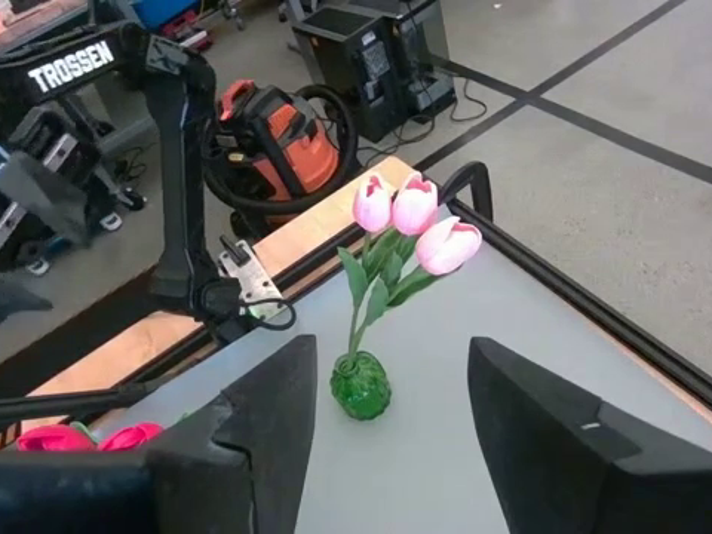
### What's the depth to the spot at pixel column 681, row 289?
144.1 cm

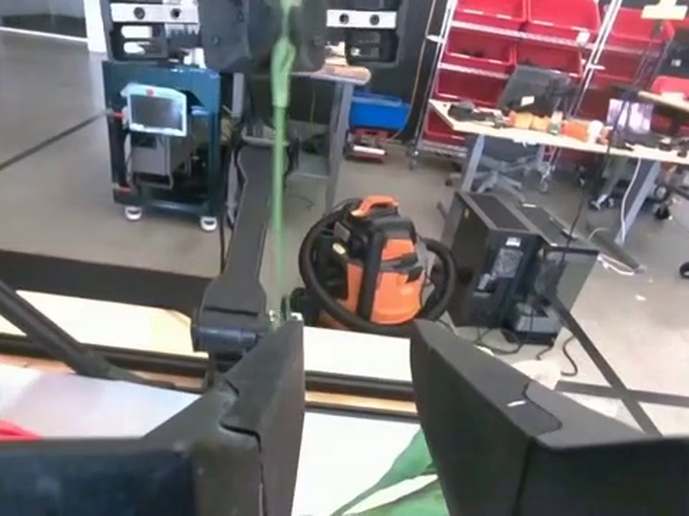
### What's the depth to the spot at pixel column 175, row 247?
238.9 cm

